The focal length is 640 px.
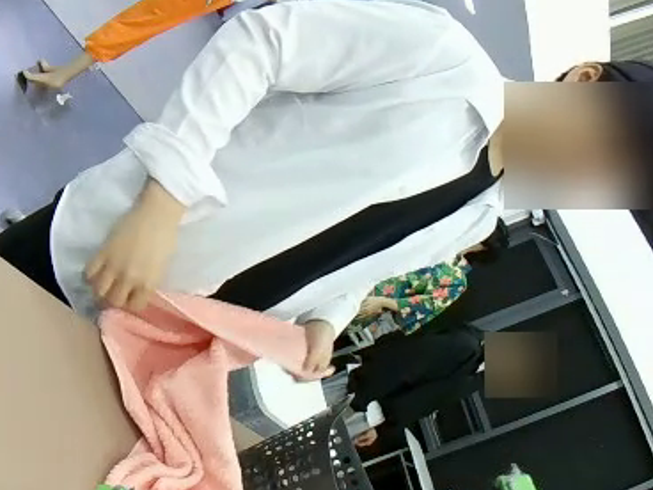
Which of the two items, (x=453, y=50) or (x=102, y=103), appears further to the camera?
(x=102, y=103)

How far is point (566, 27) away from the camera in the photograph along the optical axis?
343.5 cm

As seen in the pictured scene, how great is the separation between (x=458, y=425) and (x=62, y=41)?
349.0 centimetres

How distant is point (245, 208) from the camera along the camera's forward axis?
0.838 metres

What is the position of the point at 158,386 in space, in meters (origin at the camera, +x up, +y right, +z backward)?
(-0.190, -0.230, -0.844)

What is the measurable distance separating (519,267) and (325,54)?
13.779ft

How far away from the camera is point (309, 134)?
0.833 m

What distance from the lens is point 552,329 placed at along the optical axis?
14.297 ft

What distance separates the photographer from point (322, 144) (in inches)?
32.75

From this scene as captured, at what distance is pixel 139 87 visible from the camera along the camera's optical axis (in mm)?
3999

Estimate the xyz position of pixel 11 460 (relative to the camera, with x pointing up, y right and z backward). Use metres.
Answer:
(-0.205, -0.310, -0.552)

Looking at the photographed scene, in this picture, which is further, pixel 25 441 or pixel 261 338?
pixel 261 338

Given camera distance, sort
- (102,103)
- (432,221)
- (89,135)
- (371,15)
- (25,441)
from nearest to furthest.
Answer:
(25,441)
(371,15)
(432,221)
(89,135)
(102,103)

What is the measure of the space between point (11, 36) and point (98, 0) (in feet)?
4.779

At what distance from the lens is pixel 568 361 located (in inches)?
165.46

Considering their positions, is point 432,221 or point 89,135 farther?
point 89,135

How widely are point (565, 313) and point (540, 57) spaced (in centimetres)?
183.5

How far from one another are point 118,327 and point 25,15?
270.6 cm

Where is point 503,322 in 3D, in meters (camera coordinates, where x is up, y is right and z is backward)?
(-0.546, 1.288, -4.542)

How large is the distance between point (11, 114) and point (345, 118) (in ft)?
7.055

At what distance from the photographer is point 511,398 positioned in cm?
422.3

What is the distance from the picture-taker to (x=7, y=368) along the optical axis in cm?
61.1

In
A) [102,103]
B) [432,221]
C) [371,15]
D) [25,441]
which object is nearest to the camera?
[25,441]
